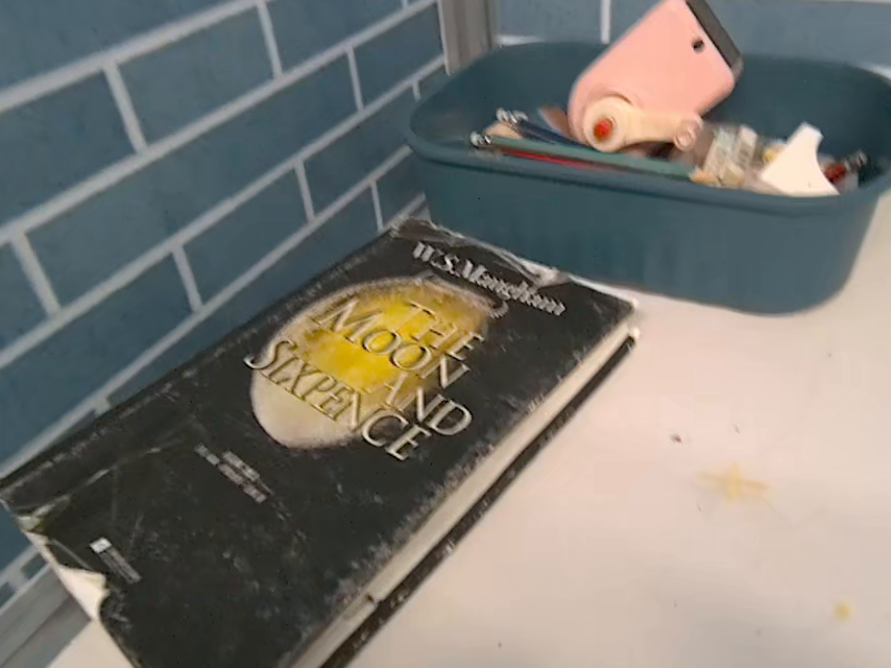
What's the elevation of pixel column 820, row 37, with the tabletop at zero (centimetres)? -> 6.3
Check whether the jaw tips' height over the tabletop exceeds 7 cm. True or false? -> True
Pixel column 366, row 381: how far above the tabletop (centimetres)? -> 1.8
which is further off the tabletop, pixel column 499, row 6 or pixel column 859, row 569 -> pixel column 499, row 6
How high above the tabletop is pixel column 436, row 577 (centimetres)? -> 0.0
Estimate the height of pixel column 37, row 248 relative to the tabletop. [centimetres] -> 7.3
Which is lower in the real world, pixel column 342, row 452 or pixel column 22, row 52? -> pixel column 342, row 452
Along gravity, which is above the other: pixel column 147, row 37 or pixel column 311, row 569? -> pixel column 147, row 37
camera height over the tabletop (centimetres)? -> 21.2
